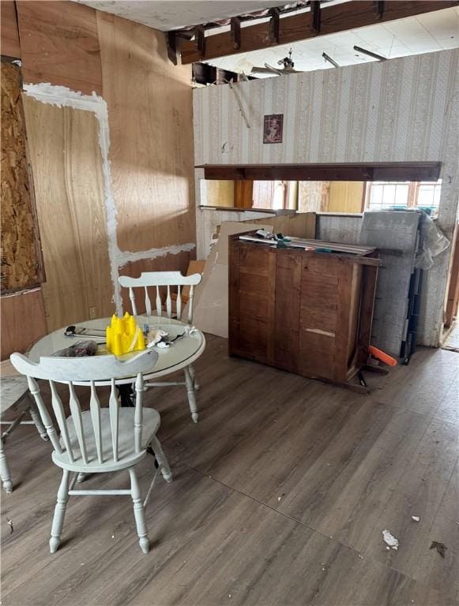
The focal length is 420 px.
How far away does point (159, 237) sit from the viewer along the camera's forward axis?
4637mm

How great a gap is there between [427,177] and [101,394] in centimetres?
306

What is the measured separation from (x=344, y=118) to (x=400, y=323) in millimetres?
1871

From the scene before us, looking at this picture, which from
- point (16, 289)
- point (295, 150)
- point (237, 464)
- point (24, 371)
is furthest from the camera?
point (295, 150)

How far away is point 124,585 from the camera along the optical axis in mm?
1638

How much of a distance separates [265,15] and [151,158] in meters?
1.66

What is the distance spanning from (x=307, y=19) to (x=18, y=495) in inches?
159

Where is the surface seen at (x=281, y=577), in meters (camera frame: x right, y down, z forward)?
(0.21, 1.09, 1.67)

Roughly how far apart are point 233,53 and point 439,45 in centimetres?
244

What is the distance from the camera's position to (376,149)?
12.0 ft

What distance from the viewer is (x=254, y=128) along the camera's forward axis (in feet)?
14.2

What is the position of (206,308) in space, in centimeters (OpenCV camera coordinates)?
(-22, 5, 409)

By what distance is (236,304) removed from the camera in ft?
11.4

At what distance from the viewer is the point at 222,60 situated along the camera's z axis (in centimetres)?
499

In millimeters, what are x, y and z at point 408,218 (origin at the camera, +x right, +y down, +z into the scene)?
(1437, -684, 3408)

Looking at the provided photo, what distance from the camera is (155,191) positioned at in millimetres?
4496

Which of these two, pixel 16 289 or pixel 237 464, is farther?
pixel 16 289

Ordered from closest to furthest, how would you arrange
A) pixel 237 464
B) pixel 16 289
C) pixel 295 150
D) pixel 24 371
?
pixel 24 371, pixel 237 464, pixel 16 289, pixel 295 150

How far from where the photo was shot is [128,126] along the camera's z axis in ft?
13.4

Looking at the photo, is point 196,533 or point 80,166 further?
point 80,166

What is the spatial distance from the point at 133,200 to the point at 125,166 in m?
0.33

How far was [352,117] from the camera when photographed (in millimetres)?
3721

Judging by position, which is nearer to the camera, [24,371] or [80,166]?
[24,371]
